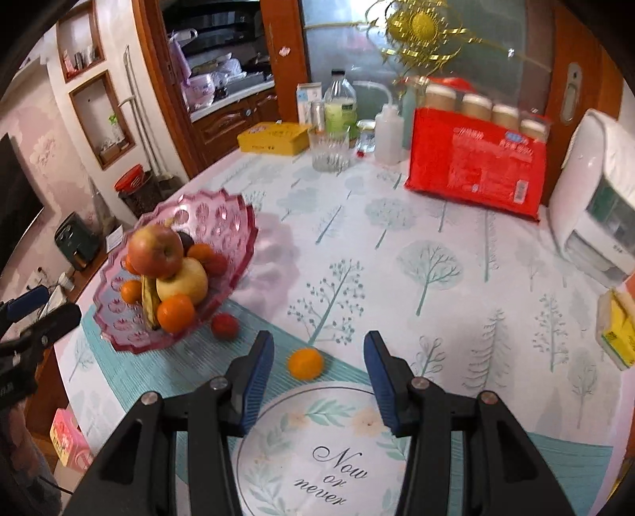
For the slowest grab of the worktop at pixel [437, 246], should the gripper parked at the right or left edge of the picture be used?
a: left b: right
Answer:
a
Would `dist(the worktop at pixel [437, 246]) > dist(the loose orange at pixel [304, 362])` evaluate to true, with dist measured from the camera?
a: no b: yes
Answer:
b
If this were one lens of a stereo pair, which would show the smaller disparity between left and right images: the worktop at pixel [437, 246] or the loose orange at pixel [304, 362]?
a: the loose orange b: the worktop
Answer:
b
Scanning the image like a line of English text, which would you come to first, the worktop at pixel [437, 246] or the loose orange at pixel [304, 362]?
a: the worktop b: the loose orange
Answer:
b
